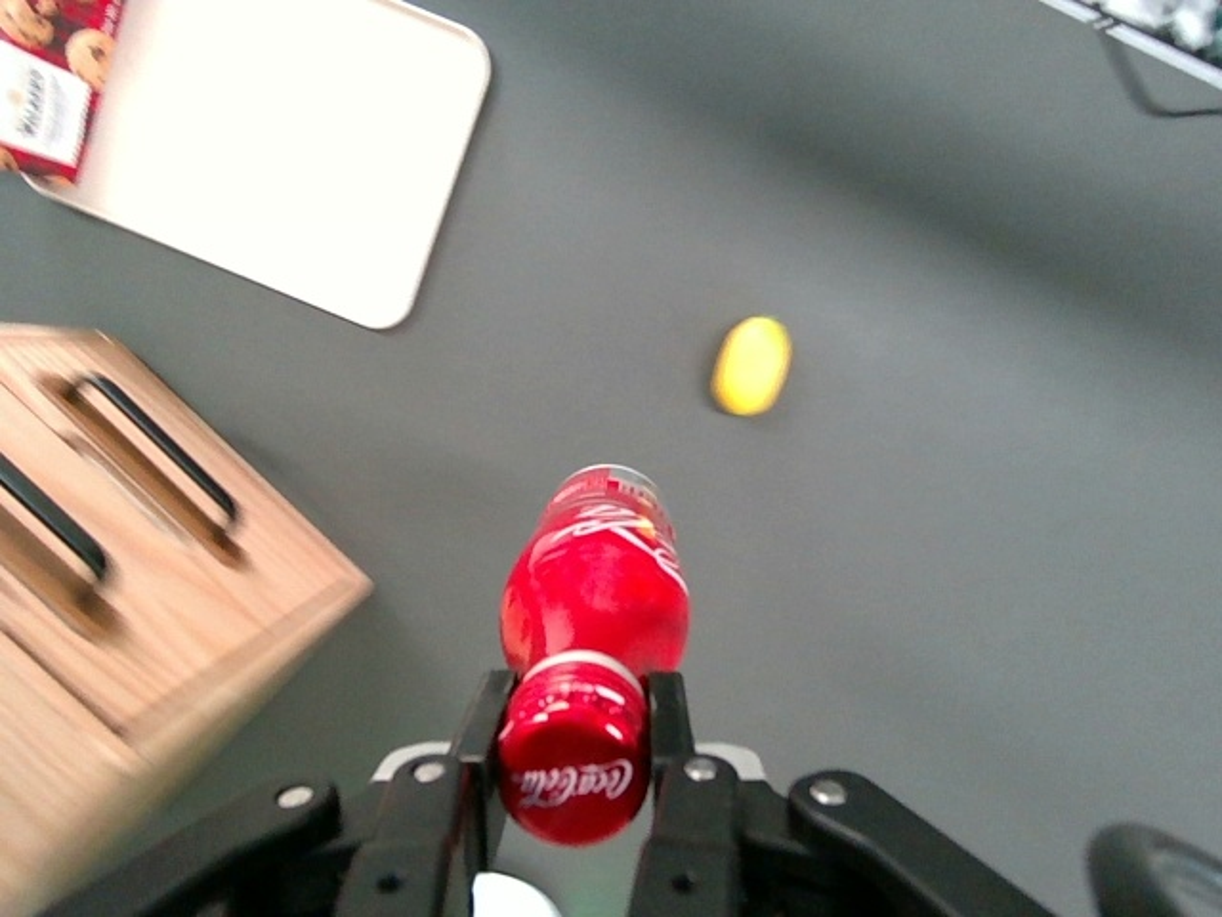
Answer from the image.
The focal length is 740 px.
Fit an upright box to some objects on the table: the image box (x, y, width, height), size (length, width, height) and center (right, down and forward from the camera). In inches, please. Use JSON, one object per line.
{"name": "yellow oval object", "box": [710, 315, 82, 101], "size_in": [3.3, 2.3, 1.7], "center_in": [4.7, -3.1, 24.8]}

